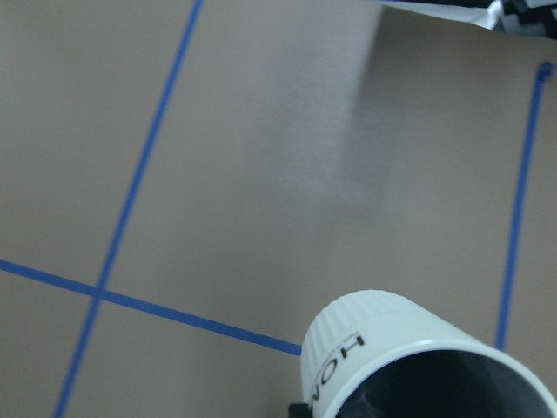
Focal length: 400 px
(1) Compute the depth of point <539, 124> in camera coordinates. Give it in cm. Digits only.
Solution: 43.3
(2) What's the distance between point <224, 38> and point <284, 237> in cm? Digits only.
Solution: 23.5
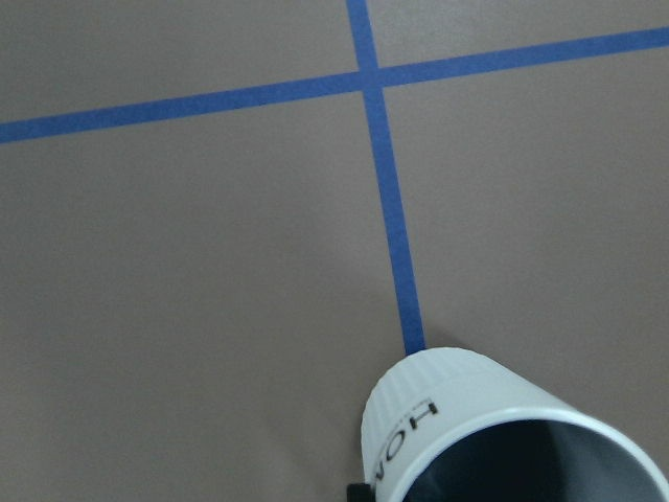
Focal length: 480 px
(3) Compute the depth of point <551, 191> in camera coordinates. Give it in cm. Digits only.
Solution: 23.7
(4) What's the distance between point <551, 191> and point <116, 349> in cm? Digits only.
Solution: 22.2
